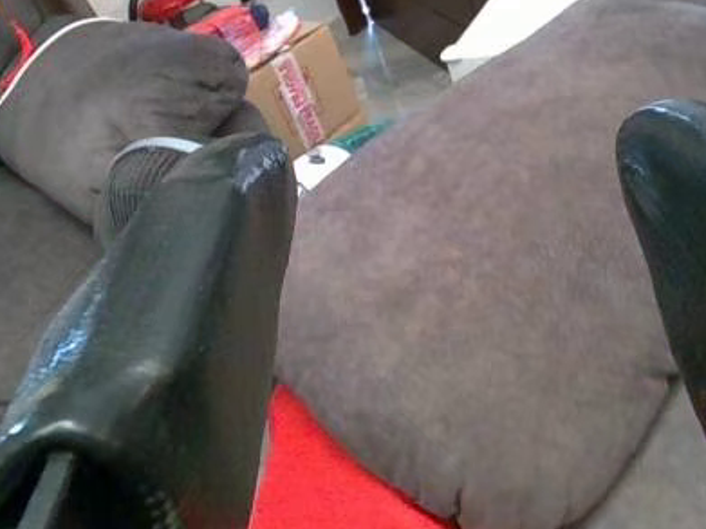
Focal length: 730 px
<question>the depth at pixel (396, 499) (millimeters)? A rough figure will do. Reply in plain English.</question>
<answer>The depth of pixel (396, 499) is 452 mm.</answer>
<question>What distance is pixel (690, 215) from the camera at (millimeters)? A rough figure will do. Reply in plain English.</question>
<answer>From the lens, pixel (690, 215) is about 78 mm away.</answer>
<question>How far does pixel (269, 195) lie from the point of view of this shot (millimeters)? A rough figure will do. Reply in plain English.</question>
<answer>In camera coordinates, pixel (269, 195) has a depth of 85 mm.</answer>
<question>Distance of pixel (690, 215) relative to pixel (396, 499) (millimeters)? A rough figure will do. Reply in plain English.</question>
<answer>The Euclidean distance from pixel (396, 499) to pixel (690, 215) measures 401 mm.</answer>
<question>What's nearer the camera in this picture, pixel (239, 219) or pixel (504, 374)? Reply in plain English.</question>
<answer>Of pixel (504, 374) and pixel (239, 219), the one nearer the lens is pixel (239, 219).</answer>
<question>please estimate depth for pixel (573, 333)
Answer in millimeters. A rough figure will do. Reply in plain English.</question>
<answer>The camera is separated from pixel (573, 333) by 427 mm.</answer>
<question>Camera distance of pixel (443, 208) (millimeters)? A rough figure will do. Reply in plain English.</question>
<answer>The distance between the lens and pixel (443, 208) is 468 mm.</answer>
